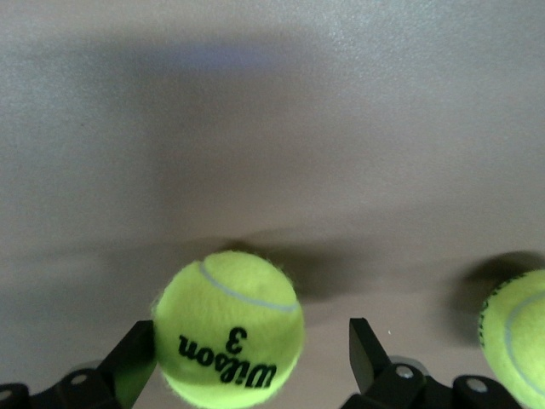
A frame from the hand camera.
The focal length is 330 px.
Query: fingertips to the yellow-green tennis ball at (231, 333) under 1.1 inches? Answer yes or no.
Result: no
